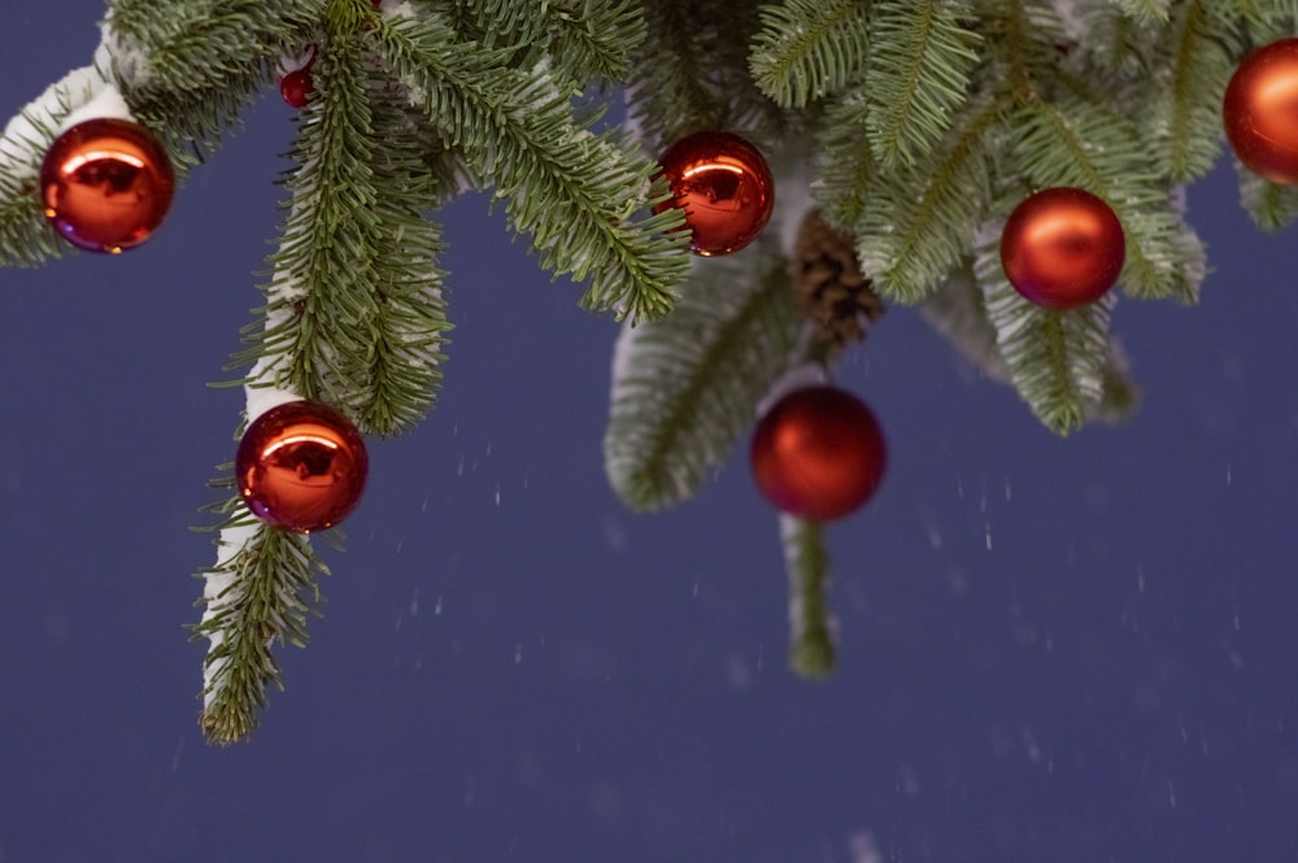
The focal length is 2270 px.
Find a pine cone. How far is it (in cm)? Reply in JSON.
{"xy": [831, 284], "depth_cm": 103.5}
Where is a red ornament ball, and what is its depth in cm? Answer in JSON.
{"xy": [818, 453], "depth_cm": 110.2}
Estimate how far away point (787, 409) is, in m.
1.101
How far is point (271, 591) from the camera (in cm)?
82.3
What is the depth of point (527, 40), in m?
0.832
